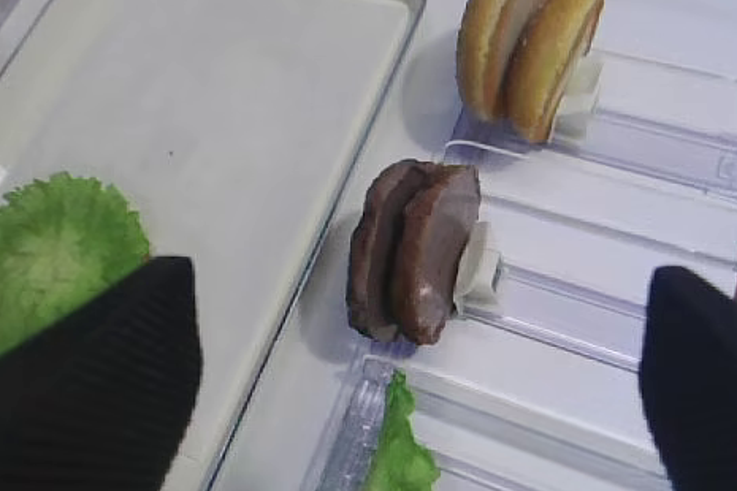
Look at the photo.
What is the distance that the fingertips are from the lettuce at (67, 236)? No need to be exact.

389 millimeters

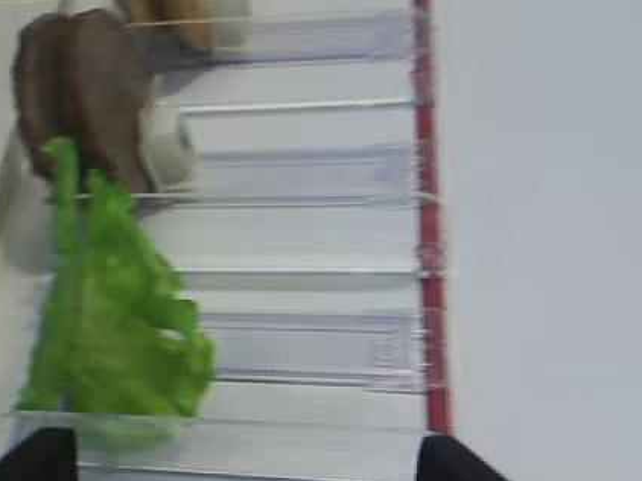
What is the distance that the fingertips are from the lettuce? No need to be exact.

177 millimeters

